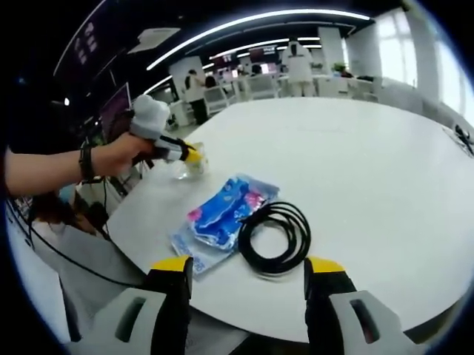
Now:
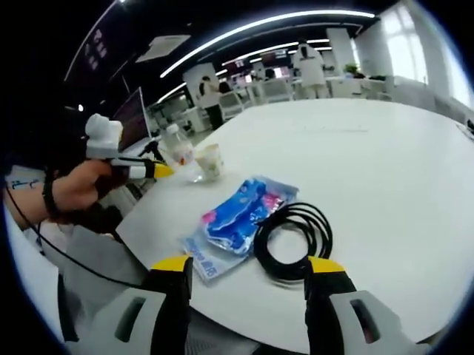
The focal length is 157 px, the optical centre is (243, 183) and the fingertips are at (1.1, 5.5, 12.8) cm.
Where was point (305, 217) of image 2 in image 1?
[286, 215]
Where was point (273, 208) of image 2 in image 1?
[256, 207]
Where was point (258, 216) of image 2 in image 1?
[241, 214]
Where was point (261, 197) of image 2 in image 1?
[244, 195]
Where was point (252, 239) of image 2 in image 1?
[236, 236]
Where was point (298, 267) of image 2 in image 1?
[279, 261]
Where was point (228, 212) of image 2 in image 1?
[213, 210]
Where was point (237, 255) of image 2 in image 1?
[223, 251]
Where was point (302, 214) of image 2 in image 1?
[283, 212]
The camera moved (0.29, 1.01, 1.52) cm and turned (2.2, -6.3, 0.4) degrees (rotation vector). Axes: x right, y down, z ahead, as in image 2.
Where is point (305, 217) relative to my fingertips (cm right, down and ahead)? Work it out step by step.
In image 1: (286, 215)
Lens distortion: small
With the camera's turn undone = (286, 215) rotated by (-2.2, 6.3, -0.4) degrees = (306, 222)
Shift in y = 222 − 217 = 5 px, too small to triangulate
Depth ≈ 21.8 cm
Right of the camera ≈ 9.3 cm
Down from the camera ≈ 5.1 cm
From the fingertips = (right, down, depth) − fingertips = (9.3, 5.1, 21.8) − (1.1, 5.5, 12.8) = (8.2, -0.4, 9.0) cm
If I closed now, would that point be between the fingertips? no
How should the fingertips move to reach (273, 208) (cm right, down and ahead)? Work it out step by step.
In image 1: (256, 207)
Lens distortion: small
With the camera's turn undone = (256, 207) rotated by (-2.2, 6.3, -0.4) degrees = (274, 213)
Shift in y = 213 − 208 = 5 px, too small to triangulate
Depth ≈ 25.6 cm
Right of the camera ≈ 5.0 cm
Down from the camera ≈ 4.2 cm
From the fingertips = (right, down, depth) − fingertips = (5.0, 4.2, 25.6) − (1.1, 5.5, 12.8) = (3.9, -1.3, 12.8) cm
If I closed now, would that point be between the fingertips? no
